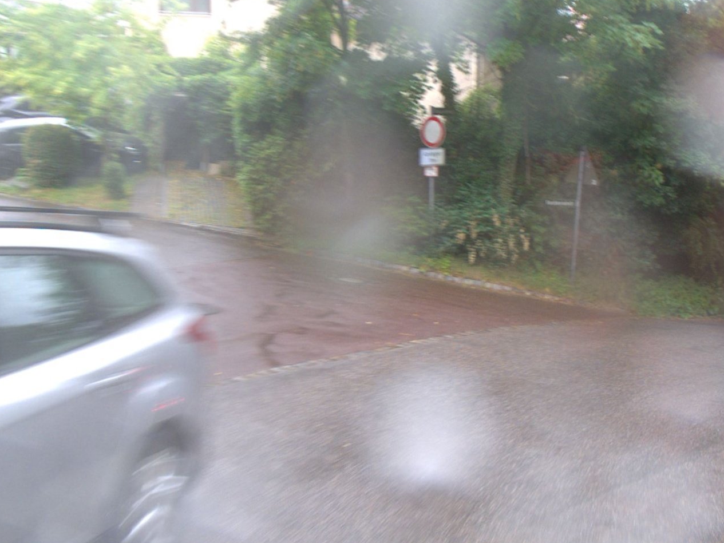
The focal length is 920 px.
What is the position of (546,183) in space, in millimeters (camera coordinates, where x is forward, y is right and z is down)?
(19087, 3869, -1745)

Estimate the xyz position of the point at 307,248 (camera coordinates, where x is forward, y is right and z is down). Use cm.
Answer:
(1831, -107, -44)

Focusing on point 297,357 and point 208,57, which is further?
point 208,57

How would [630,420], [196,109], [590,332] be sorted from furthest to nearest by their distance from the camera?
[196,109] > [590,332] > [630,420]

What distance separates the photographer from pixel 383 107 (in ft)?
61.5

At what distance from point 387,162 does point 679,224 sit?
703 cm

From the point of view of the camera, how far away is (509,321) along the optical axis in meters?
14.3

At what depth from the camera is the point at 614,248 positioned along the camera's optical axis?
1956cm

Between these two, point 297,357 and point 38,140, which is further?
point 38,140

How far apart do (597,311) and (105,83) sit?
12411mm

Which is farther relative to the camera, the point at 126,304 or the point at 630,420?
the point at 630,420

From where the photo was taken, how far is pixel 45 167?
76.4 ft

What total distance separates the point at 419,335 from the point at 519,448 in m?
5.34

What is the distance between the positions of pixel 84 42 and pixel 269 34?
539 cm

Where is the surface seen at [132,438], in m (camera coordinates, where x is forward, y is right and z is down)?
(3.76, -0.91, 0.63)

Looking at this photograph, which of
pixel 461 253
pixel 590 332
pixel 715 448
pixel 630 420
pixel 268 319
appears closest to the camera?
pixel 715 448

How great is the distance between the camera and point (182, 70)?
86.3 ft

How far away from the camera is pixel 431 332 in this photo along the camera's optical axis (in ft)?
40.8

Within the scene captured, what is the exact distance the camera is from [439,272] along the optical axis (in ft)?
58.7

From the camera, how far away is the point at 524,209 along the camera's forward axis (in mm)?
18192

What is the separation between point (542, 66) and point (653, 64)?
2.54 metres

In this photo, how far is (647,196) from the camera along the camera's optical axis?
18936mm

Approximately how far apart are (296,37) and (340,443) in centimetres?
1278
